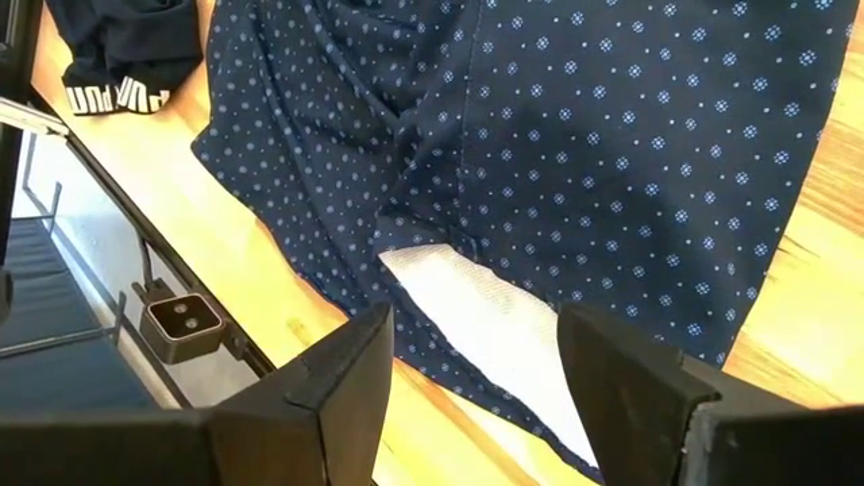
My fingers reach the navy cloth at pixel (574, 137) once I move 1.9 in right, 1.3 in up and 4.0 in forward.
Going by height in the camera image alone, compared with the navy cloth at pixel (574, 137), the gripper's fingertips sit lower.
